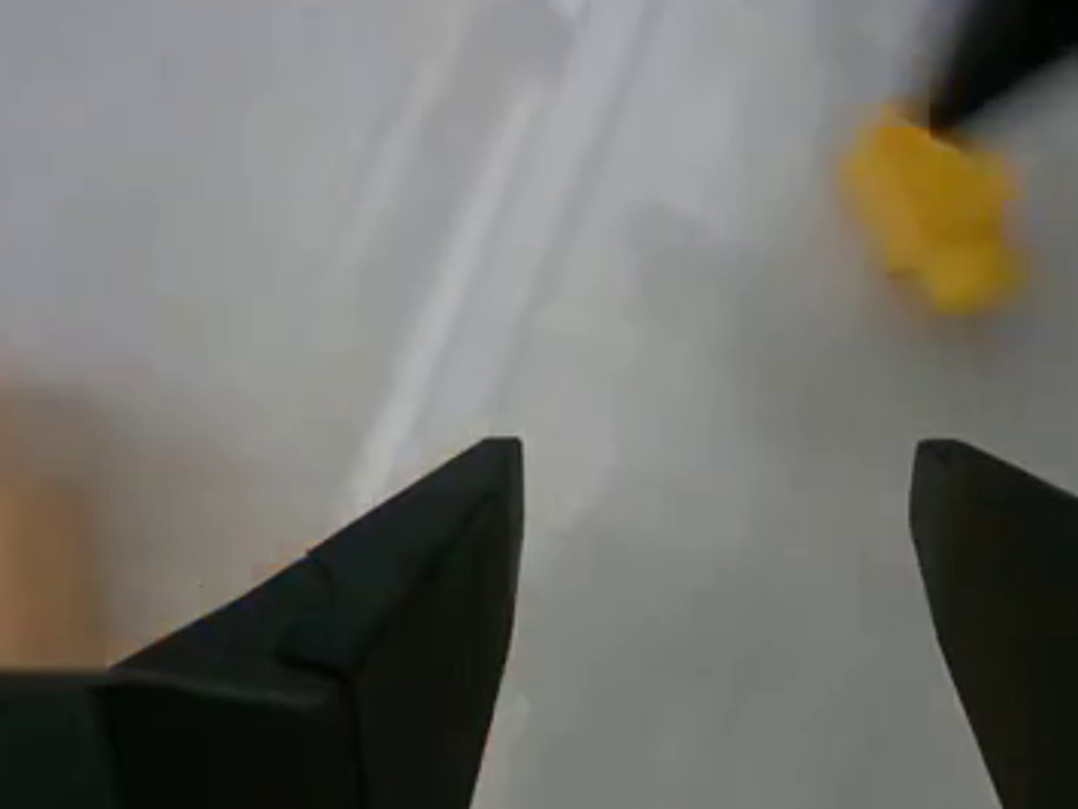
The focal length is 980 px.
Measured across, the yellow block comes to 6.1 centimetres.
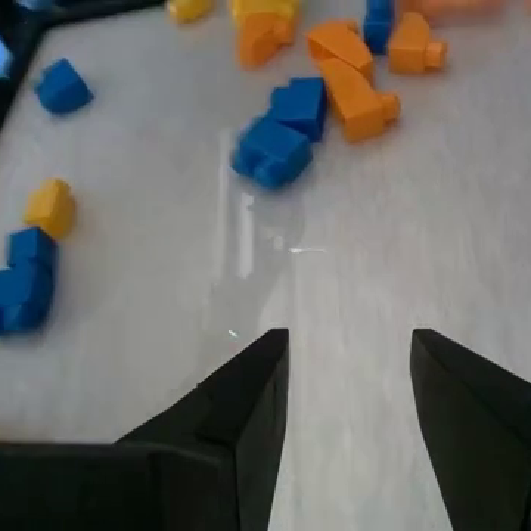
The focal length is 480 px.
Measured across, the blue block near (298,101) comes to 5.9 centimetres.
